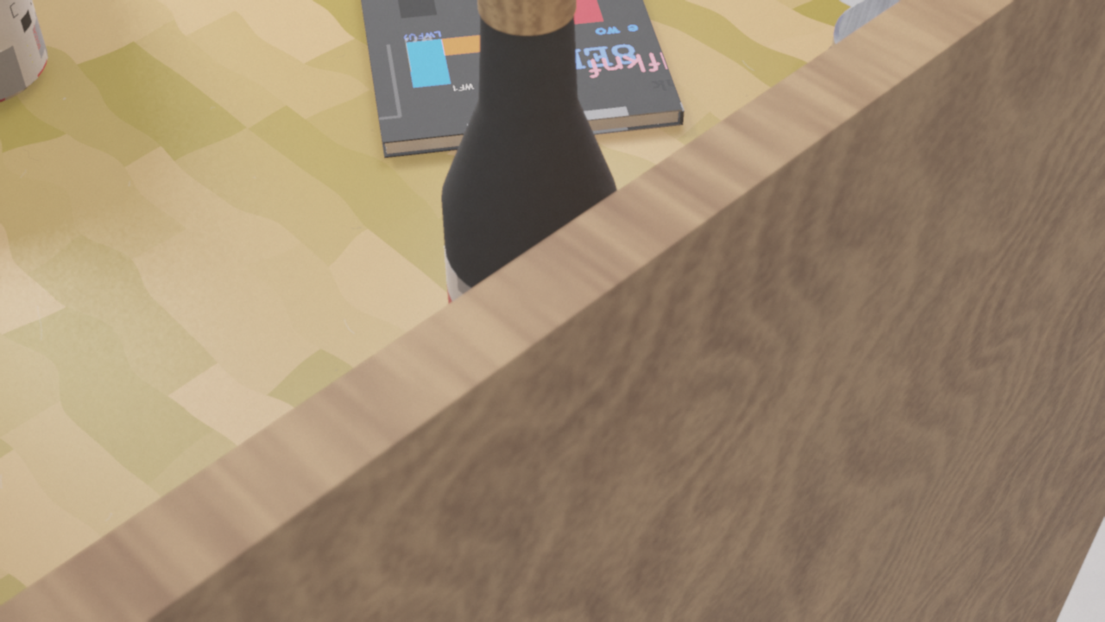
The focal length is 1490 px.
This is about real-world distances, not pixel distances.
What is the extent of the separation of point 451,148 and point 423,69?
54 millimetres

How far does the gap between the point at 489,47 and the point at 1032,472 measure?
37.2cm

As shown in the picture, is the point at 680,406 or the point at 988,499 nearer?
the point at 680,406

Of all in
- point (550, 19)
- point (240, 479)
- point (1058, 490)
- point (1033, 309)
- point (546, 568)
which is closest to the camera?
point (240, 479)

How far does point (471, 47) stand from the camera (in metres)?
0.776

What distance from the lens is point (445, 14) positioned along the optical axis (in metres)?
0.796

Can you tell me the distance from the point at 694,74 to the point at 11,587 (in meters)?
0.419

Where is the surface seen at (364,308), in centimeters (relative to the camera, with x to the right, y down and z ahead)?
(-8.3, -0.1, 66.0)

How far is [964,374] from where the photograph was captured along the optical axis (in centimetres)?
52.4

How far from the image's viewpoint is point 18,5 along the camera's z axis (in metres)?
0.735

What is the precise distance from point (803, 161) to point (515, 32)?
131 millimetres

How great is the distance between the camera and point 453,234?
49.8cm

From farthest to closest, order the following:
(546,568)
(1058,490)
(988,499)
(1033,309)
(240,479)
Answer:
1. (1058,490)
2. (988,499)
3. (1033,309)
4. (546,568)
5. (240,479)

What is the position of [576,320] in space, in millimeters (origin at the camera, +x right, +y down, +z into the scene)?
(5, 2, 303)

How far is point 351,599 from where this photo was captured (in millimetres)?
298

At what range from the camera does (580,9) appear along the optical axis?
0.800 m

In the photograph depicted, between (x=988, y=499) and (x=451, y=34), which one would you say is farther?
(x=451, y=34)

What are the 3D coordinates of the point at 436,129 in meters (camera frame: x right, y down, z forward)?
(-0.057, -0.089, 0.730)

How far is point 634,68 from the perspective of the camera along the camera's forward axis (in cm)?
76.4

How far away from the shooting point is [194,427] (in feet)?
2.012

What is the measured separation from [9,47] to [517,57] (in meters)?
0.393

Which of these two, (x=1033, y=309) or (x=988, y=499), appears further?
(x=988, y=499)

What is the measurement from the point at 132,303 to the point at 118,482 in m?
0.100
